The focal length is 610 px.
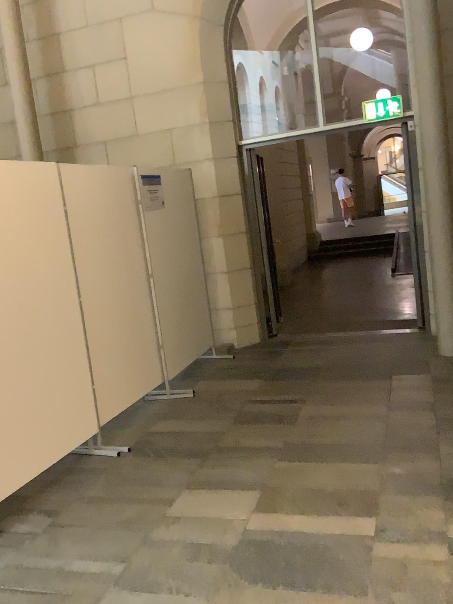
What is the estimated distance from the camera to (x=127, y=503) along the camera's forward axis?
3293 mm

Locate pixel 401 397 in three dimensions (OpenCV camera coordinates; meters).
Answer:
(1.26, 0.68, 4.40)

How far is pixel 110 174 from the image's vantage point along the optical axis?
4454mm

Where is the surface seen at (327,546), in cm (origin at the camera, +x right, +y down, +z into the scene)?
(44, 106, 267)

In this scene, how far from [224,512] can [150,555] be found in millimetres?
462

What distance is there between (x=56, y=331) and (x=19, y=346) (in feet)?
1.17

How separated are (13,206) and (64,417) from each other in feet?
4.36

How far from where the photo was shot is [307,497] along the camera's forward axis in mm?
3122

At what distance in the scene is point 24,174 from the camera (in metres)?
3.53

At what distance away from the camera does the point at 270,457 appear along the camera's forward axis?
144 inches

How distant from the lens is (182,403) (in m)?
4.87

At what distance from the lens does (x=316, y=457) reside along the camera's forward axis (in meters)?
3.59

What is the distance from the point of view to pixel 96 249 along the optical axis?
4217 mm

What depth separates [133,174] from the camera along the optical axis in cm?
473

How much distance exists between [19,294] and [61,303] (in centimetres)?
41

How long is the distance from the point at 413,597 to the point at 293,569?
19.1 inches

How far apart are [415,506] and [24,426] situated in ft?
6.91

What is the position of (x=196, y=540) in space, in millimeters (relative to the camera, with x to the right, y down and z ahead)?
(-141, 1104, 2842)
